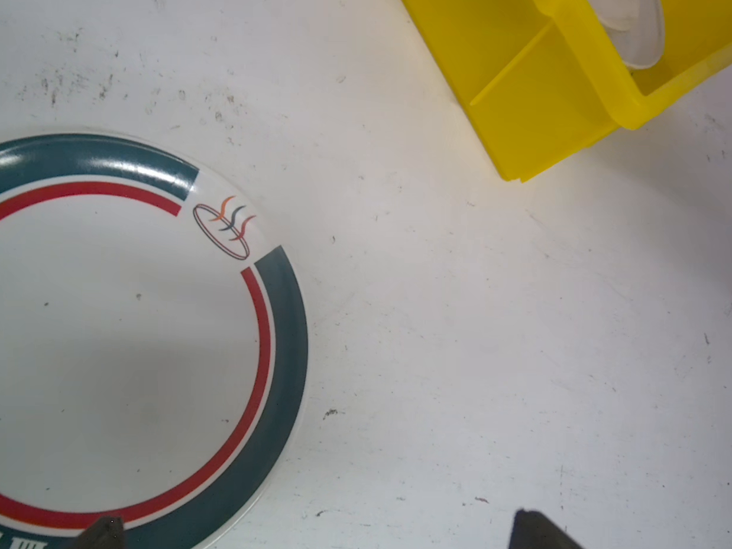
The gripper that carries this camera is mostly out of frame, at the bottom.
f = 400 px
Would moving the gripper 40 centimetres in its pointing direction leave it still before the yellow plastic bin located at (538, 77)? no
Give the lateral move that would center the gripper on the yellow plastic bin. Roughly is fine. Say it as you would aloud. right by fourteen centimetres
